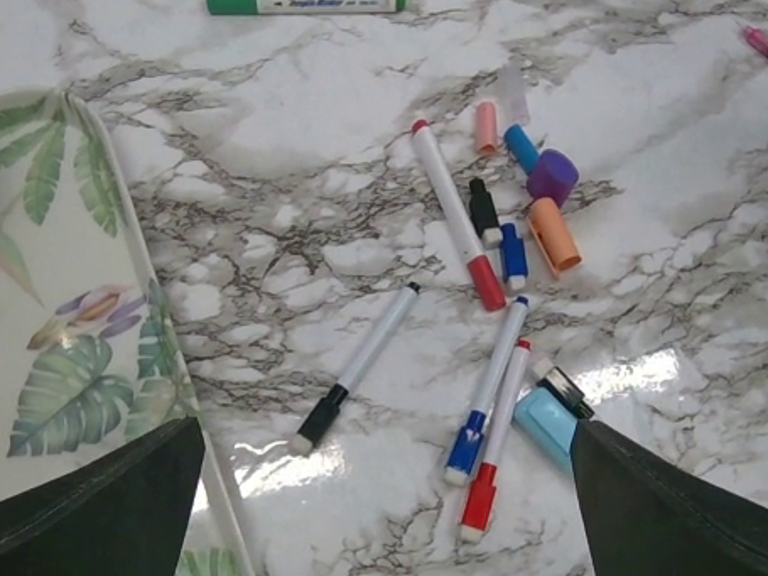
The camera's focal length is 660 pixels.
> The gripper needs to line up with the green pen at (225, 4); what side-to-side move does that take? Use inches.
Left 4.3 inches
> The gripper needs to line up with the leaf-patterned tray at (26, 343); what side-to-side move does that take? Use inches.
Left 7.7 inches
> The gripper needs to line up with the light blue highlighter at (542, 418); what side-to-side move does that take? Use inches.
Right 2.9 inches
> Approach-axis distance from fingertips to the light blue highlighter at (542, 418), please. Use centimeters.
Roughly 11.3 centimeters
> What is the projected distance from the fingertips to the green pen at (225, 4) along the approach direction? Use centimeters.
Roughly 34.2 centimeters
